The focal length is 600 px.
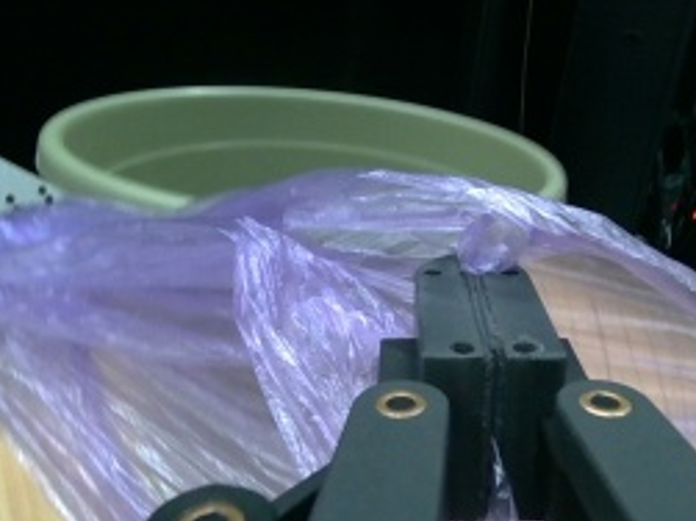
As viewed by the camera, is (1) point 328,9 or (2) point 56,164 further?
(1) point 328,9

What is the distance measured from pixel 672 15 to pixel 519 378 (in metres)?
1.674

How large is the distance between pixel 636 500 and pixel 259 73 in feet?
4.838

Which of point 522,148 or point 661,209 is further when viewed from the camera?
point 661,209

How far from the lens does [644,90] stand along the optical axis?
58.81 inches

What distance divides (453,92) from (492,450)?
1.675 metres

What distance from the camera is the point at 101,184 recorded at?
202mm

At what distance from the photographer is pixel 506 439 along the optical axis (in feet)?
0.256

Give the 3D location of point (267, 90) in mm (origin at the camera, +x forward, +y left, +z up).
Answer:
(360, 46, 100)

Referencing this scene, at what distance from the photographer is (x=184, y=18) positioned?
1.303 meters

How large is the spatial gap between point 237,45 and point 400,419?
1431mm

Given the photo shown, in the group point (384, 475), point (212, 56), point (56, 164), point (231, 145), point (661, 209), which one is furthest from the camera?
point (661, 209)

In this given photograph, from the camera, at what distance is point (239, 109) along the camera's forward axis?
34.9cm

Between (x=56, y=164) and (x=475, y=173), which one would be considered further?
(x=475, y=173)

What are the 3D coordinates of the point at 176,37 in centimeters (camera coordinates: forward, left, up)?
(130.7, 35.6, 46.9)

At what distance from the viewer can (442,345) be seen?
81mm

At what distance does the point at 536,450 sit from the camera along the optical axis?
7.8 centimetres

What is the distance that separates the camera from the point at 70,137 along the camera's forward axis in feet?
0.809

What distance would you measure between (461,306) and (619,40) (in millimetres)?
1689

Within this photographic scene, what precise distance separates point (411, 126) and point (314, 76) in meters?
1.220

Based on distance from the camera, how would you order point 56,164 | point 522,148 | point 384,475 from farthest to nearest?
point 522,148
point 56,164
point 384,475

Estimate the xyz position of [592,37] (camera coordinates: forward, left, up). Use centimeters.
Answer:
(155.9, -66.0, 60.4)

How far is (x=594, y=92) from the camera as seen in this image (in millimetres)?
1584
